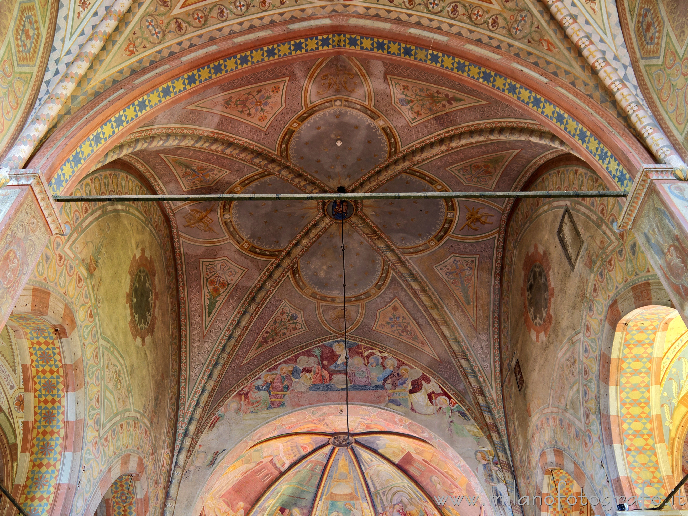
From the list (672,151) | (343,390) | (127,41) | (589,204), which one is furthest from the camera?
(343,390)

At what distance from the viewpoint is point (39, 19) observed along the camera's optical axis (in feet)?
21.6

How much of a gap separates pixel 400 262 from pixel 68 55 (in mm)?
7396

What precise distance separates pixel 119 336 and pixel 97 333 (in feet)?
2.23

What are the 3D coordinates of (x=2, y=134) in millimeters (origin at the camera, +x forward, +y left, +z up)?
(5973, 3426, 1238)

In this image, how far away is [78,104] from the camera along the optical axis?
266 inches

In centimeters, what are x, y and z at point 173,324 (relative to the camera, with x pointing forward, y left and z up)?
(1190, 339, -134)

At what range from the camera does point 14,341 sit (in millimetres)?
8312

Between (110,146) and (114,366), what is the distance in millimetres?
3780

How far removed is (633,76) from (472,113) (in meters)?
2.61

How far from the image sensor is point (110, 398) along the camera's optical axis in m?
8.98

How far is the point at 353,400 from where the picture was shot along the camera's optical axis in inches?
517

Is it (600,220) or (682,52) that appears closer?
(682,52)

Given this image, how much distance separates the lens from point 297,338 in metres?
13.1

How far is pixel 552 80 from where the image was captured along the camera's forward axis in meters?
7.08

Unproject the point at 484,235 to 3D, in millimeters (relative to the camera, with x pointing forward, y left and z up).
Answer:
(11898, -2801, 442)

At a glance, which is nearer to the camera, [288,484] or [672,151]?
[672,151]

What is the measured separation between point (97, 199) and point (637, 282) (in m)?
6.49

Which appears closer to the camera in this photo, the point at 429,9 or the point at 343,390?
the point at 429,9

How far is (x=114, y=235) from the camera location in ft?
30.7

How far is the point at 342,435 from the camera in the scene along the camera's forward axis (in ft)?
48.5

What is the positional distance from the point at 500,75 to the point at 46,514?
7893 millimetres

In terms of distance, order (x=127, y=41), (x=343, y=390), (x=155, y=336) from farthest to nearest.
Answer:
(x=343, y=390), (x=155, y=336), (x=127, y=41)
